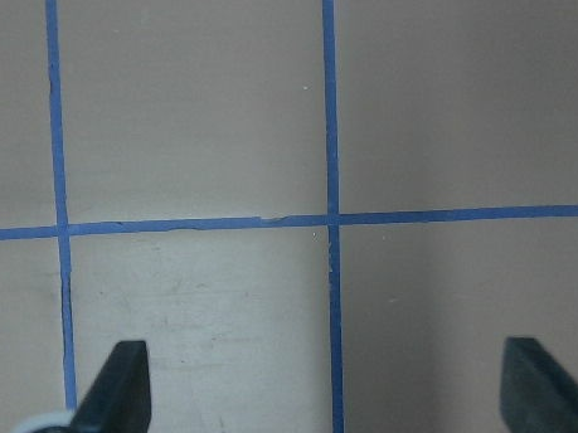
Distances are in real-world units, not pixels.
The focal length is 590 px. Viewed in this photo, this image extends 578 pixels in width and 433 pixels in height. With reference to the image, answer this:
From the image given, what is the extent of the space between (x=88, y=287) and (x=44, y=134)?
14.0 cm

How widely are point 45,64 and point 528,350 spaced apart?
48.3cm

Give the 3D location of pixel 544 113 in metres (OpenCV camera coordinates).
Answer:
(0.219, -0.088, 0.507)

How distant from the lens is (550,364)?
128 millimetres

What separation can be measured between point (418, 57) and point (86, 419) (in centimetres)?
45.5

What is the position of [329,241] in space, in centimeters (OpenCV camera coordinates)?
(3.5, 2.1, 51.6)

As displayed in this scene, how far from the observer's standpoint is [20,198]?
1.688ft

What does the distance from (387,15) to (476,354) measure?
305mm

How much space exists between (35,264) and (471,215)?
0.39 metres

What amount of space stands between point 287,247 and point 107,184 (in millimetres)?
167

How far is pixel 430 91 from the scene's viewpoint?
0.51 meters

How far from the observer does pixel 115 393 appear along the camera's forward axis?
0.12 metres

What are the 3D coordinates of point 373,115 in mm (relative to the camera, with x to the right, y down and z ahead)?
(73, -87, 508)

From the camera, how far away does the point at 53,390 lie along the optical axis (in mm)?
528

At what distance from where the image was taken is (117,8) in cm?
50.1

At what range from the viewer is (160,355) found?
525 millimetres

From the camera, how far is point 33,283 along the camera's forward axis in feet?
1.71

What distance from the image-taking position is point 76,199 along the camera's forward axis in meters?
0.51
